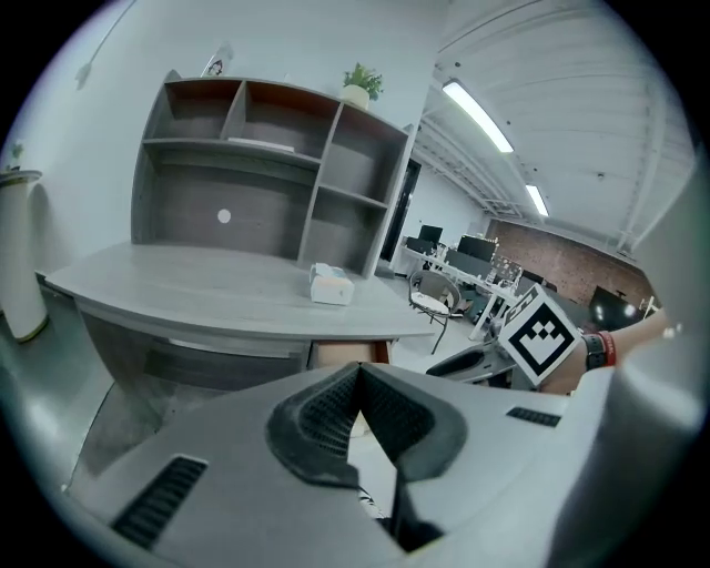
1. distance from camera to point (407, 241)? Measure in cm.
Roughly 349.3 cm.
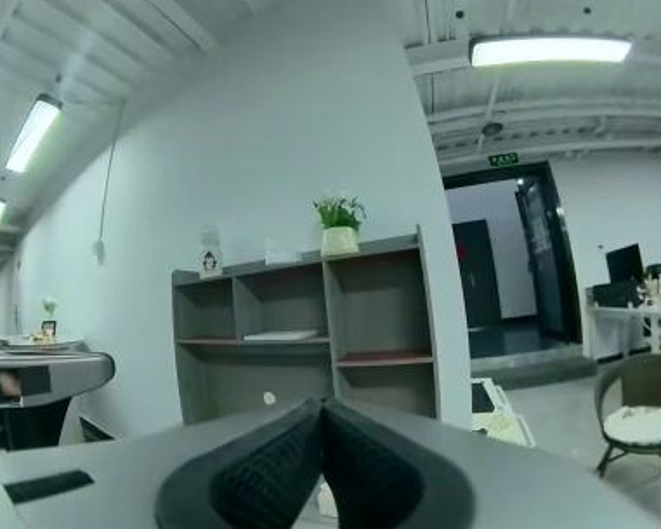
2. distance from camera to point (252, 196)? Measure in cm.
Roughly 94.2 cm.
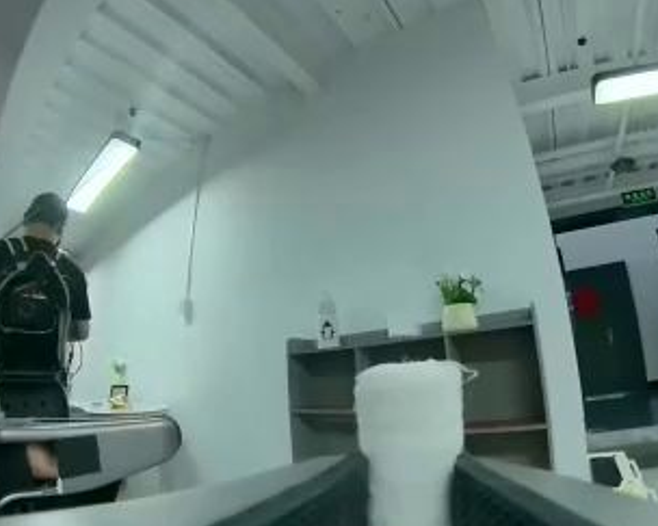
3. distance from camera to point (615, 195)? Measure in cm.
Roughly 245.2 cm.
